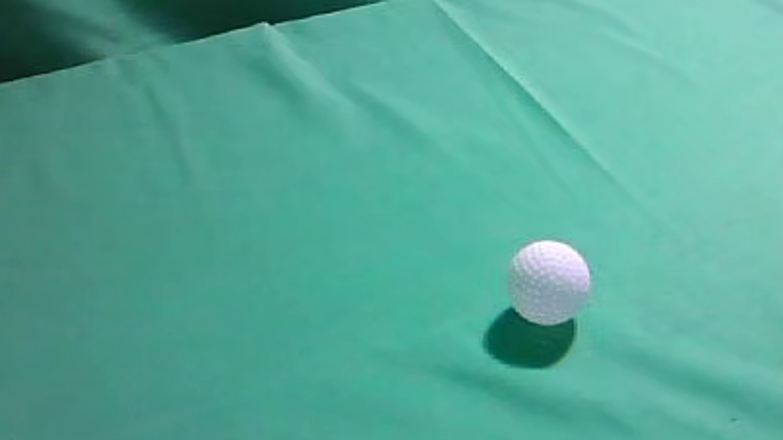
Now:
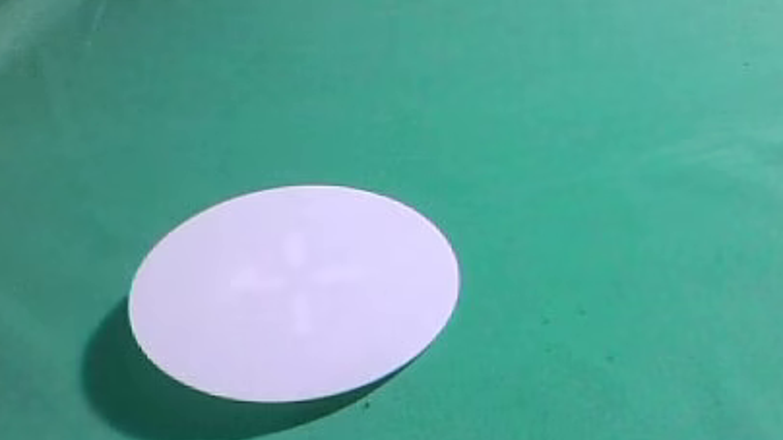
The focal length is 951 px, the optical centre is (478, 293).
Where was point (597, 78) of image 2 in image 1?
[234, 285]
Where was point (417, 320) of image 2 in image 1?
out of view
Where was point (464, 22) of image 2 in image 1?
[97, 221]
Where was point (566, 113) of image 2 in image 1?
[206, 328]
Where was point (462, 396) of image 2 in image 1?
out of view
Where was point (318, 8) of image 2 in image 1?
out of view
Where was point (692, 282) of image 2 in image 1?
out of view
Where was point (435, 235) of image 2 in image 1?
out of view
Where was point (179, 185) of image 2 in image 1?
out of view
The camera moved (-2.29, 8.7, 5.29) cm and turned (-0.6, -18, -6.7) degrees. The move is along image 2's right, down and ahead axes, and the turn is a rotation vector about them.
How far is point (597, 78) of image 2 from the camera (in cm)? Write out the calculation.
In image 1: (234, 285)
Lens distortion: small
Without the rotation = (234, 285) rotated by (0.6, 18, 6.7) degrees = (540, 265)
Shift in y = 265 - 78 = 187 px
Pixels from centre = 265 - 293 = -28 px
Depth = (focal length * move down - pixels from centre * move ahead) / shift = (951 * 8.7 - (-28) * 5.29) / 187 = (8273.7 - (-148.12)) / 187 = 8421.82 / 187 = 45.0 cm
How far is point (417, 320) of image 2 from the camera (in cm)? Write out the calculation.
In image 1: out of view, so can't triangulate
Depth: about 33.5 cm
